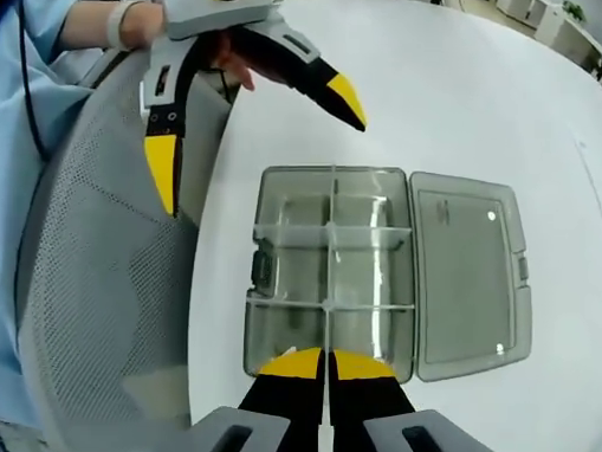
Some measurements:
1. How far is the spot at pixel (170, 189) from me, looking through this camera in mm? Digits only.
127
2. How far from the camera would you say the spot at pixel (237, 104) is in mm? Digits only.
305
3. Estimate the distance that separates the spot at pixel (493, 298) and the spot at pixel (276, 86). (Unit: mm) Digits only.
351
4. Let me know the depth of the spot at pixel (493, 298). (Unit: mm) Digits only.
153
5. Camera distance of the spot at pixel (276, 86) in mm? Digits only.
306
